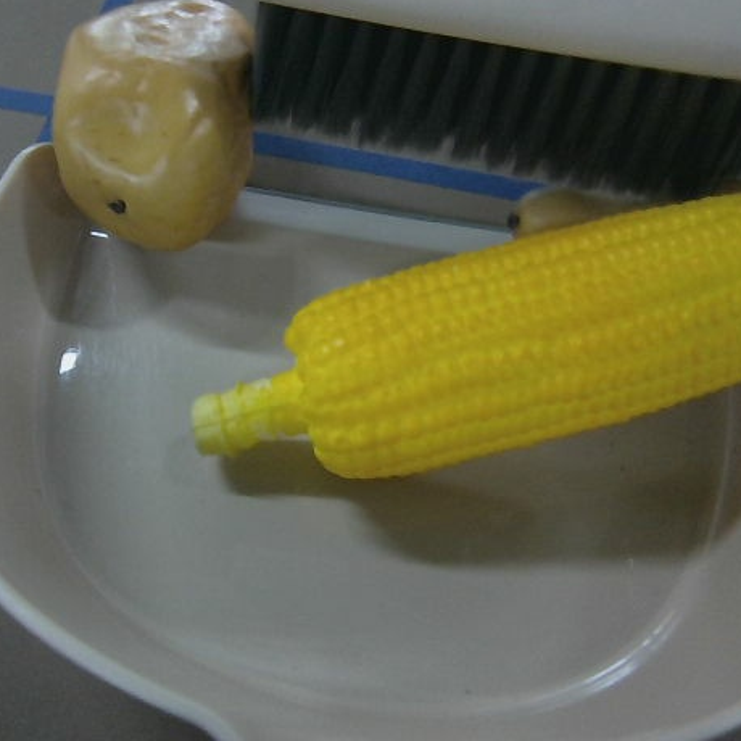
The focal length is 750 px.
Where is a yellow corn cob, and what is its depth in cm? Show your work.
Location: (458, 358)
Endpoints: (501, 247), (549, 437)
Apparent size = sqrt((549 - 501)**2 + (437 - 247)**2) = 196 px
True size ~ 4.7 cm
Depth = focal length * true size / apparent size = 750 * 4.7 / 196 = 18.0 cm
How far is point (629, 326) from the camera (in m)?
0.169
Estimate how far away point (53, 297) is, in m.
0.232
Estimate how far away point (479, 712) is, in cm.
18.1
